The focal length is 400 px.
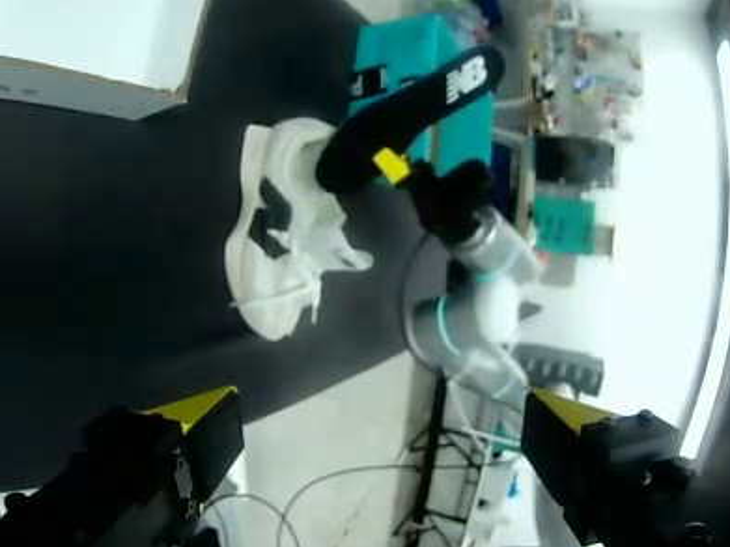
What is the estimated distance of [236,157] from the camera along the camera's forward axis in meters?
0.47

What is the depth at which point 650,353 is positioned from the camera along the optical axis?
2.55 metres

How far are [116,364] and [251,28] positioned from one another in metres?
0.44

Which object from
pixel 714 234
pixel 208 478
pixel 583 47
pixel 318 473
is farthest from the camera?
pixel 583 47

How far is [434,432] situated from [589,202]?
241.1cm

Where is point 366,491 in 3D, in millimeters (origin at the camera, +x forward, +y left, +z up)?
(2637, 6, -1642)

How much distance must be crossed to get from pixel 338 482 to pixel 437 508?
6.289 ft

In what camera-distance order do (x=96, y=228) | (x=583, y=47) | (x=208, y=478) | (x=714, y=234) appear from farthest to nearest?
1. (x=583, y=47)
2. (x=714, y=234)
3. (x=96, y=228)
4. (x=208, y=478)

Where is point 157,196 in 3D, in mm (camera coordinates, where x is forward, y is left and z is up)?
(379, 226, 79)

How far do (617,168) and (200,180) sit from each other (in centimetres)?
322.3

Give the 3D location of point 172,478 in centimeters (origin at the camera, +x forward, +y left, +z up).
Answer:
(7.1, 4.3, -4.6)

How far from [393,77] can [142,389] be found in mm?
586

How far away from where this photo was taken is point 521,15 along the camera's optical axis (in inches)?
104.49

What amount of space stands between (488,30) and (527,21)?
14.01 inches

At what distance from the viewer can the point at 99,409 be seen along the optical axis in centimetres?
34.1

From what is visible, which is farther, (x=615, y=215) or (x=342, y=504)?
(x=615, y=215)

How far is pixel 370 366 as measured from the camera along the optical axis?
0.86m

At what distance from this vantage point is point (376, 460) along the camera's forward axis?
8.756ft

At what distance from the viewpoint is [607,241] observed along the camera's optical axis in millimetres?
2480

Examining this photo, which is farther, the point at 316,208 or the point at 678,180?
the point at 678,180

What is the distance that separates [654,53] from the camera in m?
2.39

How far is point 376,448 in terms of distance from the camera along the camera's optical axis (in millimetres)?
2640

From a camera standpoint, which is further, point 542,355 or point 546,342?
point 546,342
